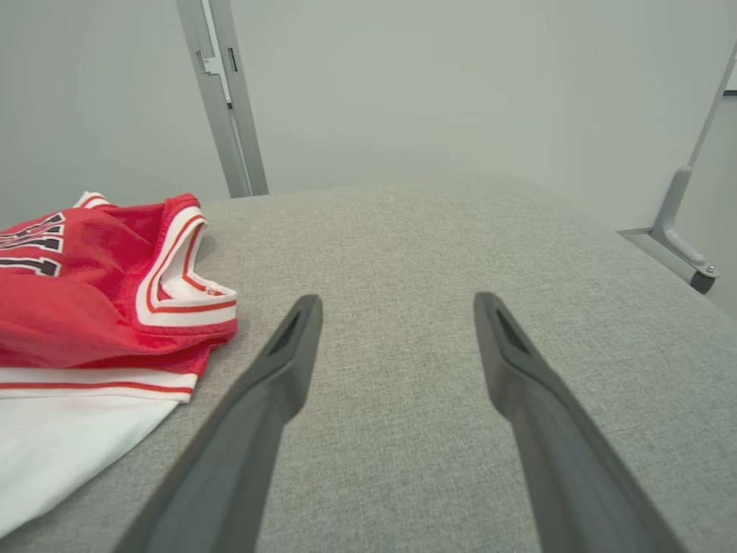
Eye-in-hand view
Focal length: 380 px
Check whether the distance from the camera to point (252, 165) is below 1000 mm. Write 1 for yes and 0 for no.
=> 1
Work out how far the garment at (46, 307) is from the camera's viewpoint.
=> roughly 189 mm
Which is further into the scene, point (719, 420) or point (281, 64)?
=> point (281, 64)
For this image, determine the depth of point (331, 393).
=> roughly 219 mm
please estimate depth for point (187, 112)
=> roughly 663 mm
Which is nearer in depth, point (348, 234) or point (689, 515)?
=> point (689, 515)
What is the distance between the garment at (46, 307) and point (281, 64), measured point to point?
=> roughly 599 mm
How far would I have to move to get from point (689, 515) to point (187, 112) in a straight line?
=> roughly 792 mm
